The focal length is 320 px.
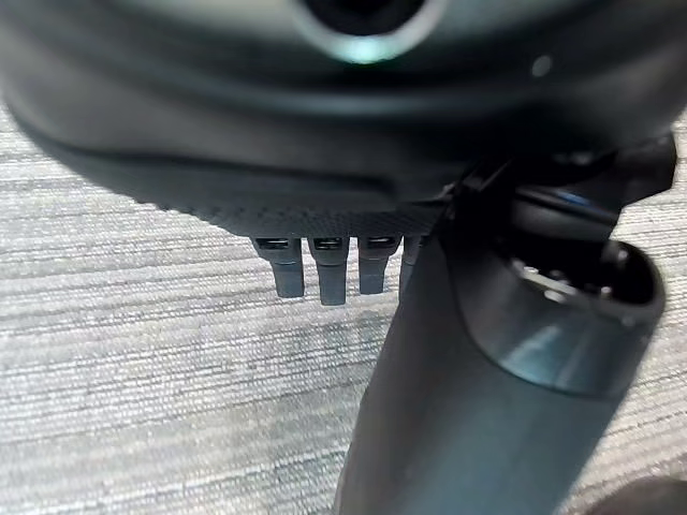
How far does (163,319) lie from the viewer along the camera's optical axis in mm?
198

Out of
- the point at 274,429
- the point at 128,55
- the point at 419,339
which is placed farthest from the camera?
the point at 274,429

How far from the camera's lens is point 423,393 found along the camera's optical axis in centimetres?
6.6

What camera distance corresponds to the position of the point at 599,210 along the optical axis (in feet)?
0.18

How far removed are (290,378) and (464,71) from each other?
179mm

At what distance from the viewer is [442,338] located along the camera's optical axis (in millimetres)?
62

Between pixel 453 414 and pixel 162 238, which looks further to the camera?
pixel 162 238

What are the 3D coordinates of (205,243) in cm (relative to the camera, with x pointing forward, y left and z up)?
(22.6, 10.6, 1.9)

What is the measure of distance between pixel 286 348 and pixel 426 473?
14.4cm

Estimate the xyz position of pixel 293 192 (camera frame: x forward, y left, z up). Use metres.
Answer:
(0.065, 0.013, 0.016)

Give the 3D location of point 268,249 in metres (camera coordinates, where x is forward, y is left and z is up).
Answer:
(0.121, 0.033, 0.008)

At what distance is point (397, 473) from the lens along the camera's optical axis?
0.07 m

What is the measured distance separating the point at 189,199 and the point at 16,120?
1.14 inches

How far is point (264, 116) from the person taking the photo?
5.0 cm

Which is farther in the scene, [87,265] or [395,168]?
[87,265]

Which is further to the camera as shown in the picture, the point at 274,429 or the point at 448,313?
the point at 274,429

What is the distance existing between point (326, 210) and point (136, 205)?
0.22 metres

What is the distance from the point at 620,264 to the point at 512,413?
0.108 feet

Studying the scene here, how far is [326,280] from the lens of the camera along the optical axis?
0.495 feet

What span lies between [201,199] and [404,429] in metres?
0.06

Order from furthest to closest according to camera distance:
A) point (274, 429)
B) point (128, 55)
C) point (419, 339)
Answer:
point (274, 429), point (419, 339), point (128, 55)

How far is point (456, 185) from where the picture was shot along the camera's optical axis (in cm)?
6.6

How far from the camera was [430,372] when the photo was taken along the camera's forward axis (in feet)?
0.21
